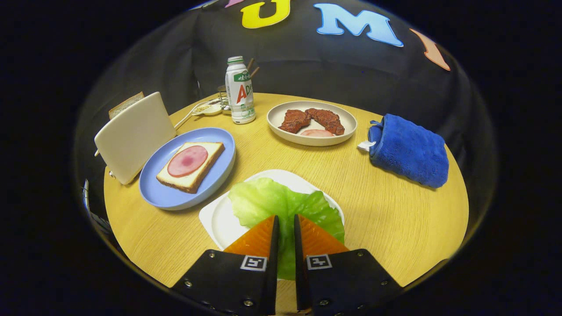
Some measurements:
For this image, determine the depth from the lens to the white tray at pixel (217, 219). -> The depth is 14.3 centimeters.
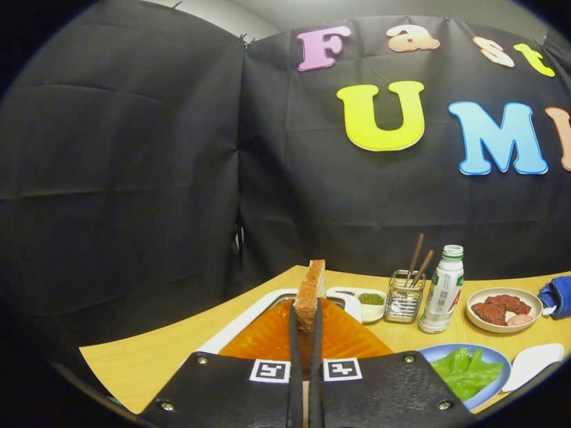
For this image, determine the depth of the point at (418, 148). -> The depth is 58.2 centimeters.
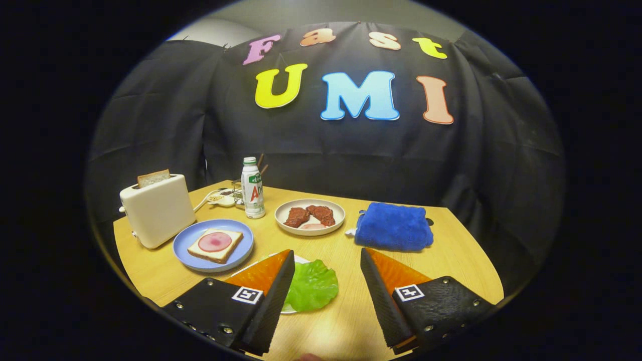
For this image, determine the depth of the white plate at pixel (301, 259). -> The depth is 28.2 centimeters.
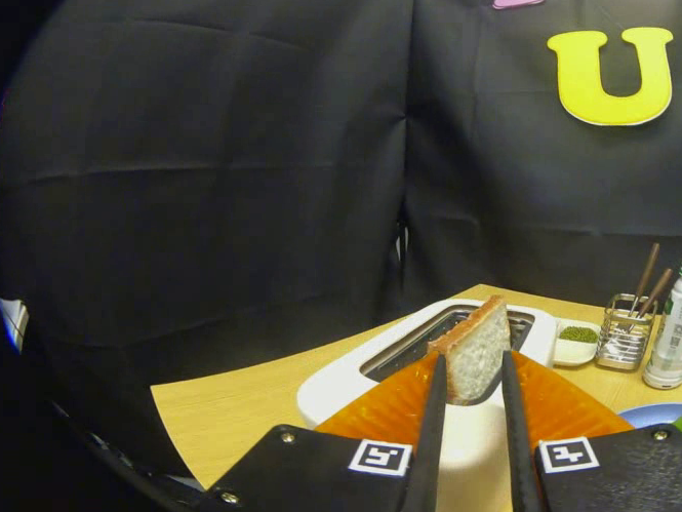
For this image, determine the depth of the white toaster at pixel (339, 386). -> The depth is 18.8 centimeters.
